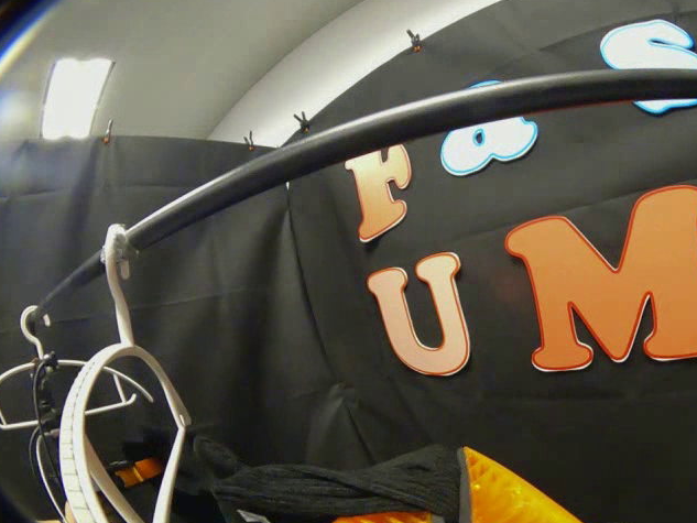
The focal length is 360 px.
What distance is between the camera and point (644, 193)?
1.322ft

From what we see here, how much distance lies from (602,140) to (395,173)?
530 millimetres

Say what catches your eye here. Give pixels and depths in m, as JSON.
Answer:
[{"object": "garment", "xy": [333, 485], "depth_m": 0.099}, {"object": "black clothes rail", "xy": [454, 116], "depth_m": 0.129}]

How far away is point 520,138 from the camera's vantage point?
602mm

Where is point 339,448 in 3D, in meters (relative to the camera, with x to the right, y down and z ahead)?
(-0.067, 0.684, 1.015)

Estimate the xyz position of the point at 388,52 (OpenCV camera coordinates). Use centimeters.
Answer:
(7.4, -78.6, 98.6)

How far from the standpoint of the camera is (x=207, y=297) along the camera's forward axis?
3.403 ft

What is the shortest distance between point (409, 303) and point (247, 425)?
0.645 m

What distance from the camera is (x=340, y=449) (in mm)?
1013

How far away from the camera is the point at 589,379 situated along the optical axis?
18.79 inches

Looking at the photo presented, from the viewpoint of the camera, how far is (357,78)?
110.3cm

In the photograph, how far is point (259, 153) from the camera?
139.2cm

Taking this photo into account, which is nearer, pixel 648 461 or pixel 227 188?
pixel 227 188

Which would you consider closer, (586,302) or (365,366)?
(586,302)

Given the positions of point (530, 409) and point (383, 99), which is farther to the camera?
point (383, 99)

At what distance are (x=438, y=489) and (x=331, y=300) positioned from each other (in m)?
1.064

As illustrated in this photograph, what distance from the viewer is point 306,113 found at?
1350mm

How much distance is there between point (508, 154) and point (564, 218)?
20.1 centimetres
